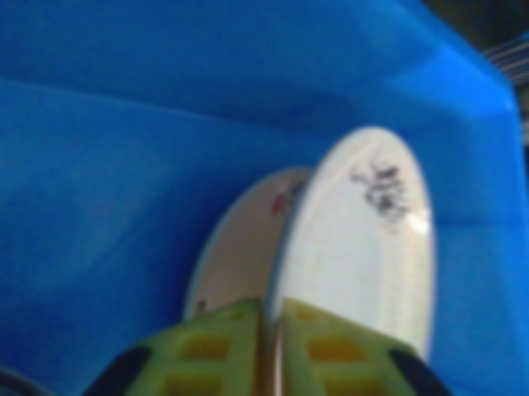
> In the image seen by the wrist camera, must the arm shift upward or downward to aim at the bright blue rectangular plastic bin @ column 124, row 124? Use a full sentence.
In the gripper's camera frame, the direction toward the bright blue rectangular plastic bin @ column 124, row 124 is up.
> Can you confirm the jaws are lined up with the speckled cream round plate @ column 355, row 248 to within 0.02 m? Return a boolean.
False
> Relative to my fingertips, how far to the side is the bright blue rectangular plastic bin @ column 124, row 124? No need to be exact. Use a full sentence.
The lateral shift required before the jaws line up with the bright blue rectangular plastic bin @ column 124, row 124 is 0.06 m to the left.
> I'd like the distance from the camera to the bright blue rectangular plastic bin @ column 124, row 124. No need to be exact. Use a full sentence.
The camera sees the bright blue rectangular plastic bin @ column 124, row 124 at a depth of 0.13 m.
